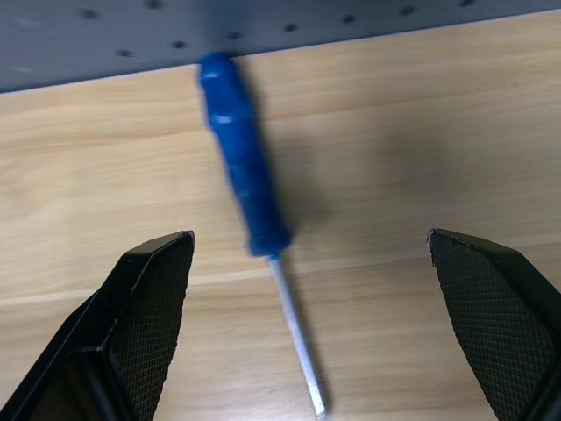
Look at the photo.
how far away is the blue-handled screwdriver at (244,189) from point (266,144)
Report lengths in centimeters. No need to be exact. ~3 centimeters
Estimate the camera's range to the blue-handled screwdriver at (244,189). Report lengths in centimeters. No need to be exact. 15 centimeters, roughly.
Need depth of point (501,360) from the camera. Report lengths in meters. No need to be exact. About 0.07 meters from the camera.
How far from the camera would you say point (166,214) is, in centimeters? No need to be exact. Depth: 16 centimeters.
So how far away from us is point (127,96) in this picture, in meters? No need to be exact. Close to 0.18 meters.
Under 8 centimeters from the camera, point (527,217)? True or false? false
